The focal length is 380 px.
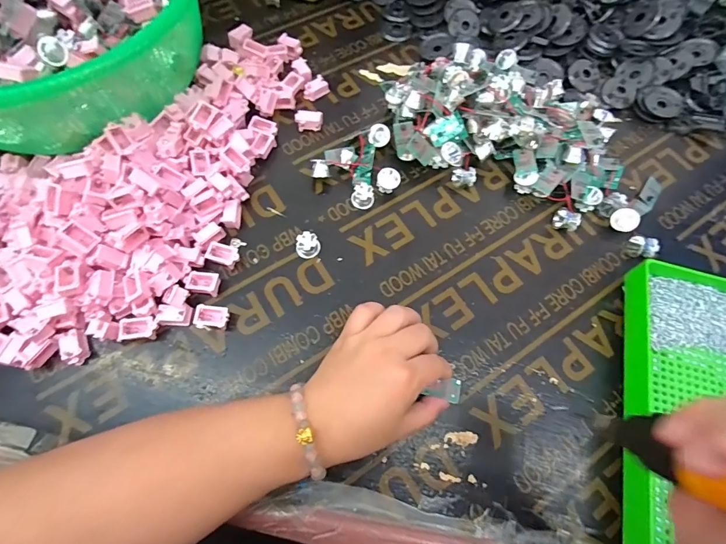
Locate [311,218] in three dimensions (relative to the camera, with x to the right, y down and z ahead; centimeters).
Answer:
(-5.3, -5.5, 39.2)

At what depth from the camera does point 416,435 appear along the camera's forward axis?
0.321 metres

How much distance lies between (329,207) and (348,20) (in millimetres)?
292

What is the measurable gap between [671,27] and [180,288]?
0.641 meters

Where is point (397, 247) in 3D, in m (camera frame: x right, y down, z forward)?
(0.035, -0.025, 0.385)

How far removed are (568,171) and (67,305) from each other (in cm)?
49.0

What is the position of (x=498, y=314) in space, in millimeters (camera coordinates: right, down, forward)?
(130, 41, 364)

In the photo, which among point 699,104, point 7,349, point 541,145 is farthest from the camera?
point 699,104

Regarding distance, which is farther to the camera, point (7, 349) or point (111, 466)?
point (7, 349)

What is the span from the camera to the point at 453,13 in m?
0.493

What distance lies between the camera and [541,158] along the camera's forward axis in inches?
16.07

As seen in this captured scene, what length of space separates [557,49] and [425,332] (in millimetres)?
426

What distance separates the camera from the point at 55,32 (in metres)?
0.356

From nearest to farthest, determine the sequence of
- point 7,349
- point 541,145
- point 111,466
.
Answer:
point 111,466 < point 7,349 < point 541,145

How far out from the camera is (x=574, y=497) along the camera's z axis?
0.308 meters

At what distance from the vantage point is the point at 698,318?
345 mm

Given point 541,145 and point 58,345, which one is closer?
point 58,345

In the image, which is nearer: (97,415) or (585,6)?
(97,415)

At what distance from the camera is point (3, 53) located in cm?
34.7

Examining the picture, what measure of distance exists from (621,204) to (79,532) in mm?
531

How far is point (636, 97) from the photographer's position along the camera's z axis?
0.460 m

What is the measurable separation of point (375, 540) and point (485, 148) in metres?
0.378

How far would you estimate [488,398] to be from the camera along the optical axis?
1.096 feet
